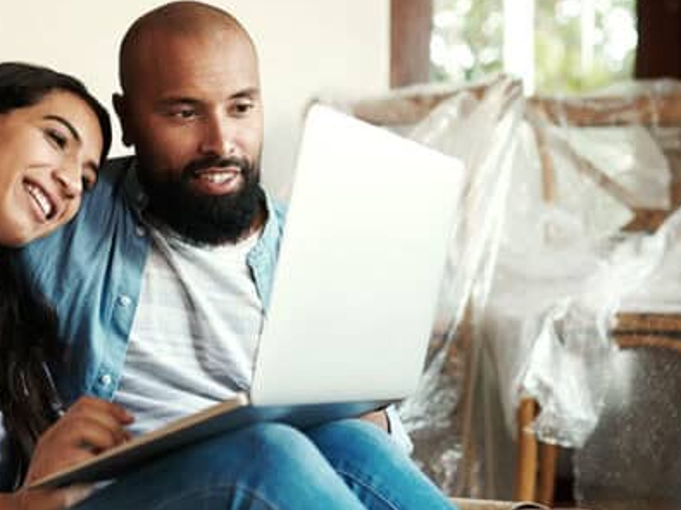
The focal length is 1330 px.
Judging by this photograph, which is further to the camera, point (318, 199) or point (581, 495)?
point (581, 495)

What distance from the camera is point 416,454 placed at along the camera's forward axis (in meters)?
2.50

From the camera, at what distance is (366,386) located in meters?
1.02

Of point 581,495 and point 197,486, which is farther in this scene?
point 581,495

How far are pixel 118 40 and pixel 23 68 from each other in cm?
163

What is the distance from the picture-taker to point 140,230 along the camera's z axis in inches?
58.0

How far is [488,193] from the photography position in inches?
105

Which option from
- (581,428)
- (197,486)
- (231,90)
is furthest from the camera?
(581,428)

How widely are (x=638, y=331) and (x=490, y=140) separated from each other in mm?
495

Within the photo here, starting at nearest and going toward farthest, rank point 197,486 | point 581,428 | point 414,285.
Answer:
point 197,486 → point 414,285 → point 581,428

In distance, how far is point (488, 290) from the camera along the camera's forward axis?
260cm

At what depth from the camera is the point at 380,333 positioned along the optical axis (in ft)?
3.34

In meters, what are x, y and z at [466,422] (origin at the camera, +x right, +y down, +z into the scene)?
(0.23, 0.31, 2.47)

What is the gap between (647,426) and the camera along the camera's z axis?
249 cm

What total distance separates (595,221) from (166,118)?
5.05 feet

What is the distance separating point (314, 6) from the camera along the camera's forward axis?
2918mm

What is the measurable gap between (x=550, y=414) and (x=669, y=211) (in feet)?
2.33

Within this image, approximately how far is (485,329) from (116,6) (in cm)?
104

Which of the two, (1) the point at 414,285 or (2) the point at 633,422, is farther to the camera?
(2) the point at 633,422

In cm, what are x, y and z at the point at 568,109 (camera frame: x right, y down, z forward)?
(49, -31, 292)

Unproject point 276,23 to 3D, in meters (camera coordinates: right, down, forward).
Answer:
(-0.14, -0.50, 2.90)

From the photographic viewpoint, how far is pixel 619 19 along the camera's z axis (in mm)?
3470

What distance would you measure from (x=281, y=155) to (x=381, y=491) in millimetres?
1896
